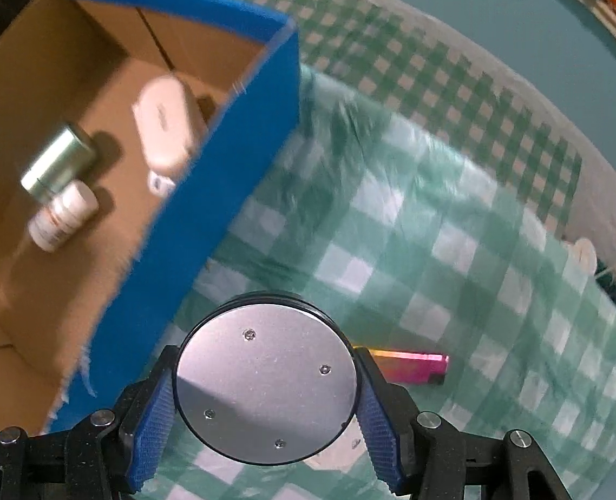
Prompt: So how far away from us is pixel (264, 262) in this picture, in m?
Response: 0.230 m

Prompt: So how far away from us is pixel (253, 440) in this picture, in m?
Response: 0.099 m

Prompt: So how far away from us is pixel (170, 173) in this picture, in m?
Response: 0.186 m

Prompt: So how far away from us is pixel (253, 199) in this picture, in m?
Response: 0.235 m

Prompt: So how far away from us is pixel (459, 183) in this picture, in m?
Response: 0.240 m

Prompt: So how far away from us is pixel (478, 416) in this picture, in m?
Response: 0.221 m

